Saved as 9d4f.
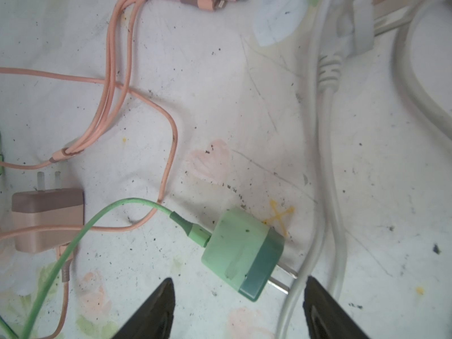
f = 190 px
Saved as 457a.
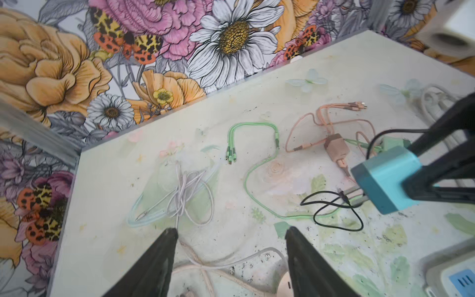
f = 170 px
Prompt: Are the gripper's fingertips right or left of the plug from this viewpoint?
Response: Left

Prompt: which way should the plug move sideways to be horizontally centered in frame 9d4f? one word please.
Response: Right

